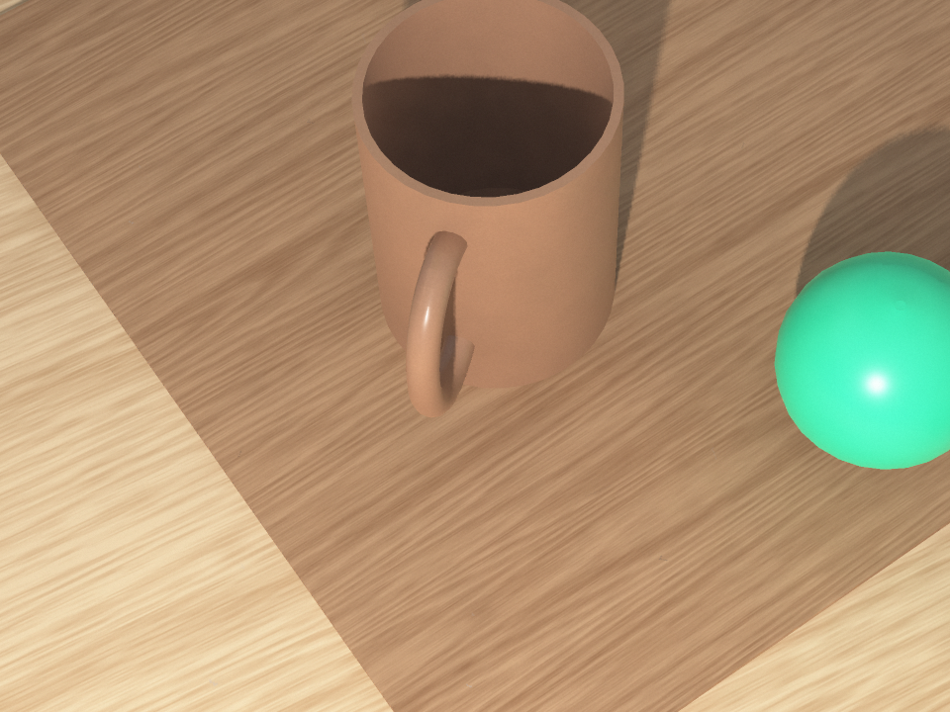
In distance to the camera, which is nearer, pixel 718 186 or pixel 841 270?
pixel 841 270

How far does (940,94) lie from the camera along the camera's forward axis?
71.9cm

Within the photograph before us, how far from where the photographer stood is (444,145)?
2.209ft

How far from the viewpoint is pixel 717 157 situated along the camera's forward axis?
0.709 m

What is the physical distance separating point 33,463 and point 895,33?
0.336 m

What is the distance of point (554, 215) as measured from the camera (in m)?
0.587

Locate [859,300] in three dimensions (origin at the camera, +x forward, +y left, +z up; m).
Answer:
(0.605, -0.113, 0.016)

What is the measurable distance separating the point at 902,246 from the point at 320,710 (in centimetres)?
24.8

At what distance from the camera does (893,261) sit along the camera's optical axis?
0.616m

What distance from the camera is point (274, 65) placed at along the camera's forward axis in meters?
0.735

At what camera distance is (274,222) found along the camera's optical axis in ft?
2.305

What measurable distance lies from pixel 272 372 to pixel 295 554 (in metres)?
0.066

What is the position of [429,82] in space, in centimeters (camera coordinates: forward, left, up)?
(64.1, 1.4, 8.5)

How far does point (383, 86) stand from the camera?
24.39 inches

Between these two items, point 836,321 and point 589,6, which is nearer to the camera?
point 836,321

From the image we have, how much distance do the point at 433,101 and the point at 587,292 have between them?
0.256 ft

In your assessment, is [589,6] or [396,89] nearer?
[396,89]
